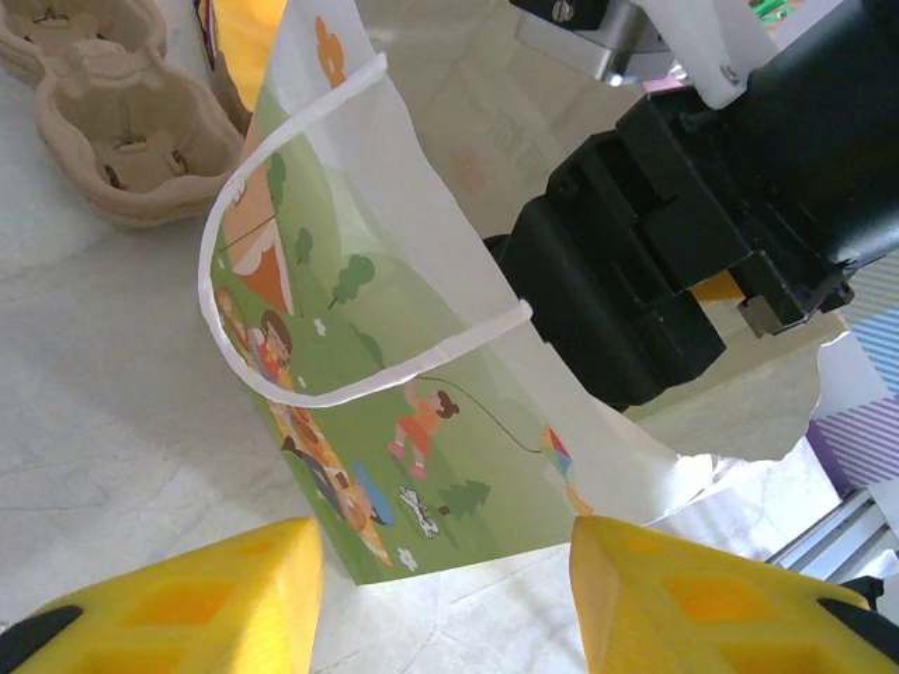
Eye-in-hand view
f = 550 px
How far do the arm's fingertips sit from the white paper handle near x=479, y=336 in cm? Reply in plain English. 6.5 centimeters away.
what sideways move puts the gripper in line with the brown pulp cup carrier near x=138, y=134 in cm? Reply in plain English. 20.5 centimeters to the left to line up with the brown pulp cup carrier near x=138, y=134.
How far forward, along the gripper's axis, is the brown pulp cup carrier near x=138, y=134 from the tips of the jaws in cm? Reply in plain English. Around 32.5 centimeters to go.
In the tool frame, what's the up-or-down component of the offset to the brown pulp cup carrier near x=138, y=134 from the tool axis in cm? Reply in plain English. 3.5 centimeters up.
